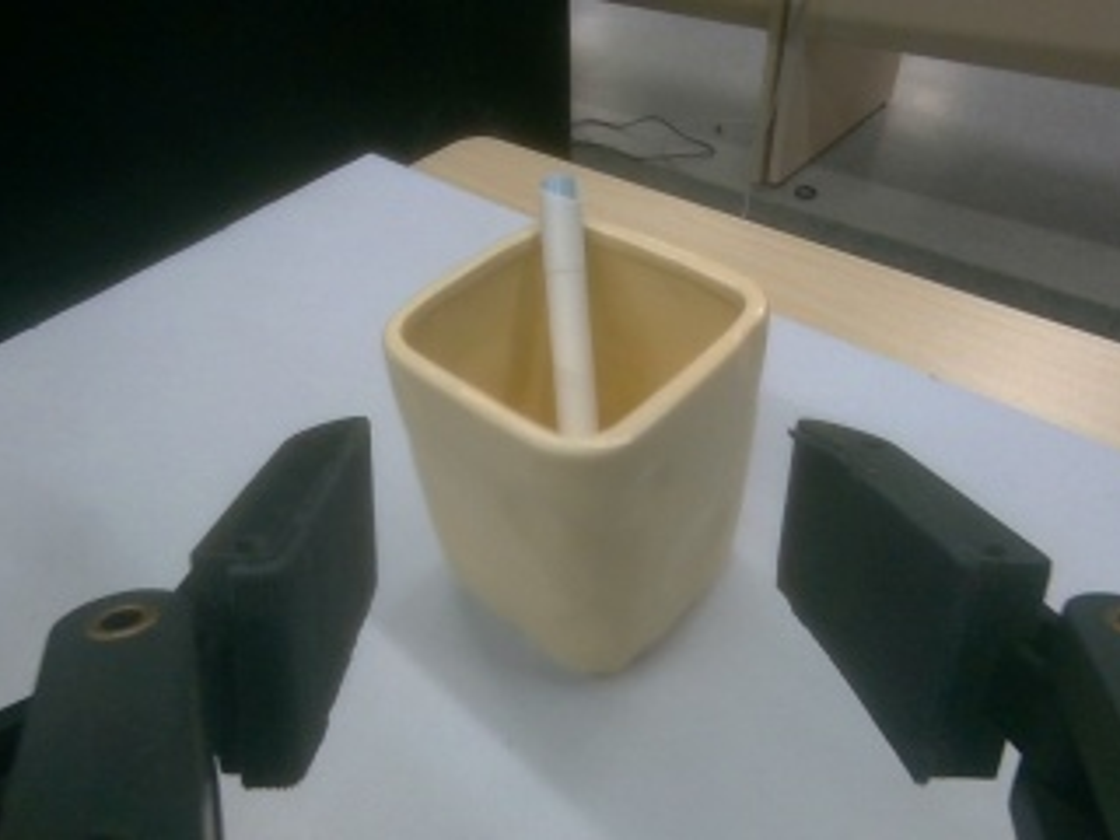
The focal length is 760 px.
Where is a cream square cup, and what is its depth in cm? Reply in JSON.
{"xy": [586, 523], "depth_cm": 18.3}
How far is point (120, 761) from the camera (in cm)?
5.1
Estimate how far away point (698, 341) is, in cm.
22.2
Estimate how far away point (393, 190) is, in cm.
50.4
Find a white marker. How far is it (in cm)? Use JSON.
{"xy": [565, 271], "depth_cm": 22.4}
